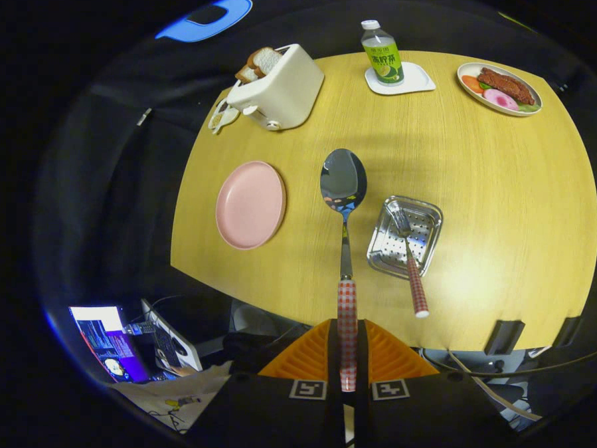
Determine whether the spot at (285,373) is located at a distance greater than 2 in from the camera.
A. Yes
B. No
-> A
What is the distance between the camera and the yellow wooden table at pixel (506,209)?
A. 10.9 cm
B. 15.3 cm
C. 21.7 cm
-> C
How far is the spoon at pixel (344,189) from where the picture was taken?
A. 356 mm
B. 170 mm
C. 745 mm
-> B
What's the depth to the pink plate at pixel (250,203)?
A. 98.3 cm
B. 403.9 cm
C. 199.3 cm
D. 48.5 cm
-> D
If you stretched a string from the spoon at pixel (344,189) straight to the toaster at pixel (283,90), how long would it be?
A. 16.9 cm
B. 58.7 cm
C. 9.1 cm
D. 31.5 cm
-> D
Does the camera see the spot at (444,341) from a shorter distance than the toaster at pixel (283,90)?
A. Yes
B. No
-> A
